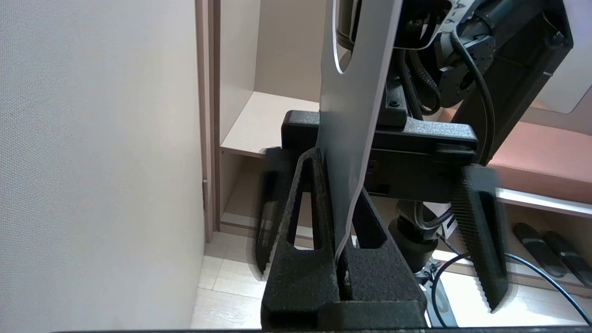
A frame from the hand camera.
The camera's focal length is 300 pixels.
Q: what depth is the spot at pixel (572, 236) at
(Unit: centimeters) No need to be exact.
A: 140
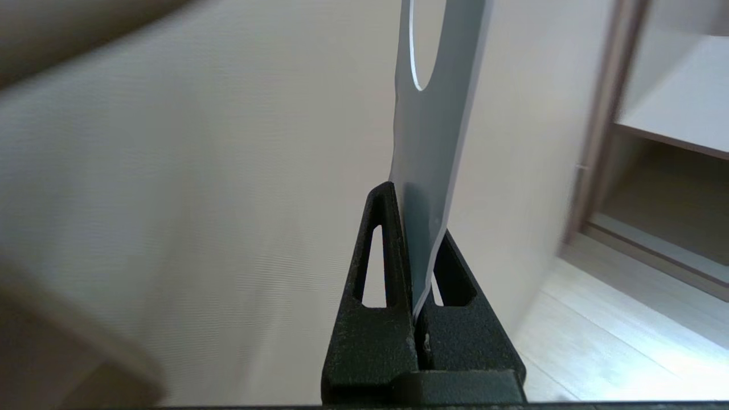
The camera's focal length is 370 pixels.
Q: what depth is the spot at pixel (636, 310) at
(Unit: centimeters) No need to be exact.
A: 94
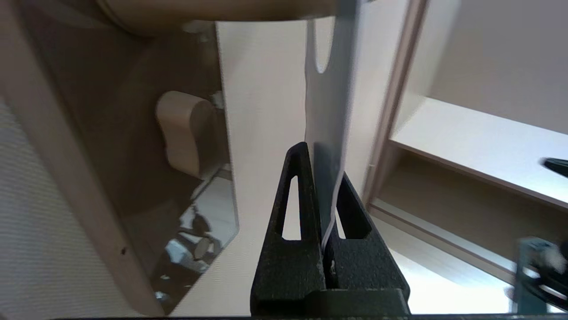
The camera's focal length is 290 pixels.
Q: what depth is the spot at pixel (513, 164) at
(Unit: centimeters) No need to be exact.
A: 98
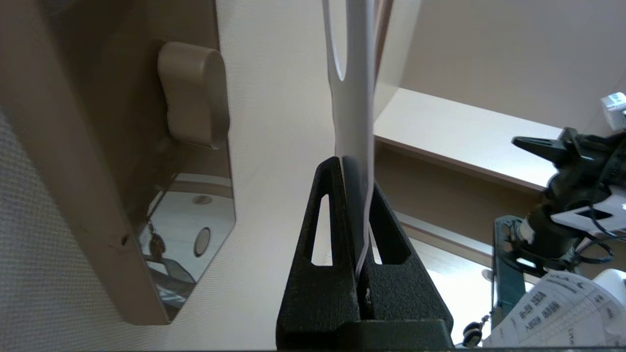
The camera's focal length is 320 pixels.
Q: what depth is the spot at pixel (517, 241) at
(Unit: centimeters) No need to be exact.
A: 62
